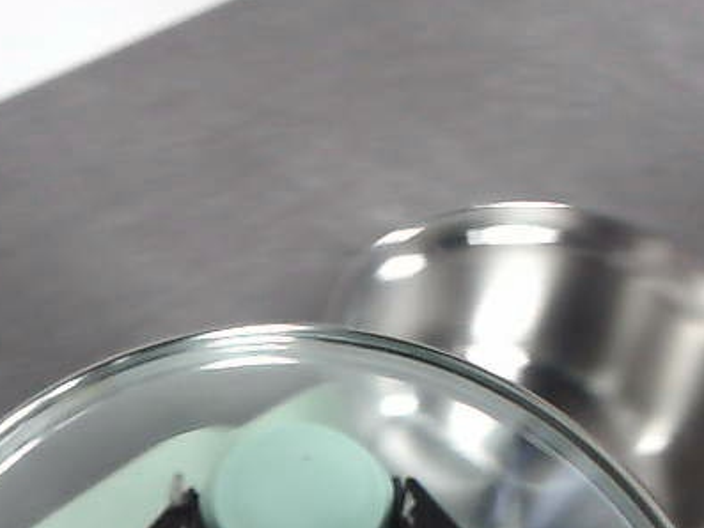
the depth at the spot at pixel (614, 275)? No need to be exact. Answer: 33 cm.
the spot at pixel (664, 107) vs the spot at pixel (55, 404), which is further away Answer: The spot at pixel (664, 107).
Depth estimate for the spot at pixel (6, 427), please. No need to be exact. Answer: 17 cm.
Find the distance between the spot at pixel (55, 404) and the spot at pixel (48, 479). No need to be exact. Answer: 2 cm.
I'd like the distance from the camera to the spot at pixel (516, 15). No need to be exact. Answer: 71 cm.
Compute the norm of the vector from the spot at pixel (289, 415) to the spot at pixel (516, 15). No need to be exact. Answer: 60 cm.
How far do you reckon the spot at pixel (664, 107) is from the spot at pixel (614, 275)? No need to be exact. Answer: 35 cm.
